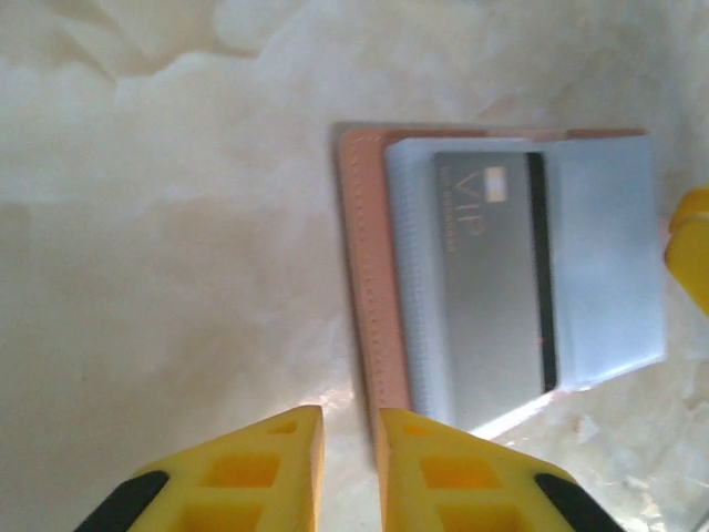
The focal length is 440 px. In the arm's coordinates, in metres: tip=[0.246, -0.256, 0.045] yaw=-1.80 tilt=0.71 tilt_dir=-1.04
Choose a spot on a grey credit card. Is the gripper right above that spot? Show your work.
Grey credit card: pixel (491, 194)
Where the gripper would land: (293, 396)
Offset right in the picture ≈ 0.063 m
Offset up in the picture ≈ 0.059 m
Picture right, in the arm's axes = (cos(yaw), sin(yaw)) = (cos(-1.80), sin(-1.80)) = (-0.227, -0.974)
Picture up, in the arm's axes = (-sin(yaw), cos(yaw)) = (0.974, -0.227)
Move = offset right × picture right + offset up × picture up = 0.063 × (-0.227, -0.974) + 0.059 × (0.974, -0.227) = (0.043, -0.075) m
Target = tip + move = (0.246, -0.256) + (0.043, -0.075) = (0.289, -0.331) m
Distance to move = √(0.043² + (-0.075)²) = 0.086 m
Lined up (within 0.02 m)? 0.086 ≥ 0.02, so no
